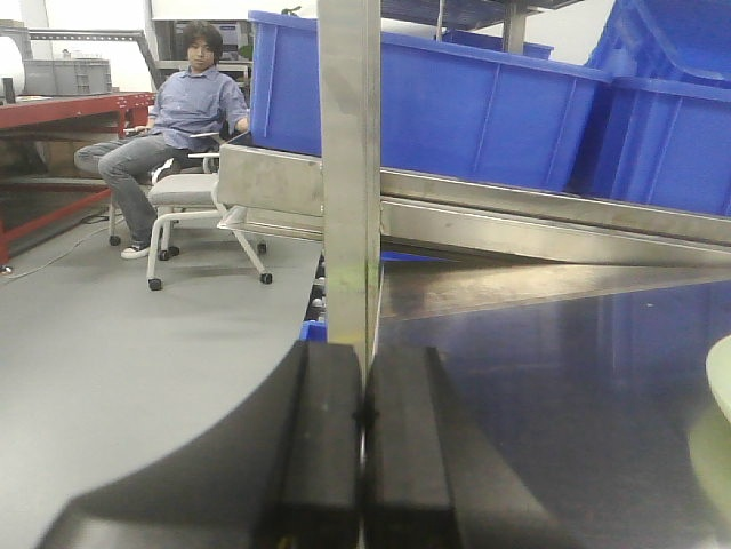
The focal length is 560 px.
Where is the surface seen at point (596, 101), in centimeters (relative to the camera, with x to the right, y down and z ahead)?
(32.6, -19.7, 75.6)

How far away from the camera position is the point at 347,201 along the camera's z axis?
1.978 ft

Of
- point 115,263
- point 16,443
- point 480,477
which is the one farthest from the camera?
point 115,263

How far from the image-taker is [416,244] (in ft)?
2.155

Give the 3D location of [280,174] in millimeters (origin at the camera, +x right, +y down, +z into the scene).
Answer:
(-85, -88, 663)

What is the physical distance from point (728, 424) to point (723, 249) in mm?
390

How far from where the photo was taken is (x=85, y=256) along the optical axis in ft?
9.233

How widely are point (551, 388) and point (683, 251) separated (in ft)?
1.262

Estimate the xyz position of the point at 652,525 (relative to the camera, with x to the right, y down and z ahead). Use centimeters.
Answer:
(14.3, 13.2, 27.0)

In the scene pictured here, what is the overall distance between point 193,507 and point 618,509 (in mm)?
280

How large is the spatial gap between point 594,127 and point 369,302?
0.419 m

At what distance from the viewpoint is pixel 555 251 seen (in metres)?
0.650

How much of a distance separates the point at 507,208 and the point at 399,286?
0.175 metres

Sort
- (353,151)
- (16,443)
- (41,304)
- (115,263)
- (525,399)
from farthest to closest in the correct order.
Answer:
(115,263) > (41,304) > (16,443) > (353,151) > (525,399)

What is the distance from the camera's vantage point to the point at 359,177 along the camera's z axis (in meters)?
0.586

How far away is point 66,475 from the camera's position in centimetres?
136.7

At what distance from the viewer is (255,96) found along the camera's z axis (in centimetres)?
73.6

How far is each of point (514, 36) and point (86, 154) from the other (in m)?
2.272

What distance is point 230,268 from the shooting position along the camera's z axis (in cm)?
261.4

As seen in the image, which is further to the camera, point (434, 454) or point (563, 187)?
point (563, 187)

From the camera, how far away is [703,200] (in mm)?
699

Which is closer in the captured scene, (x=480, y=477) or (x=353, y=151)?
(x=480, y=477)
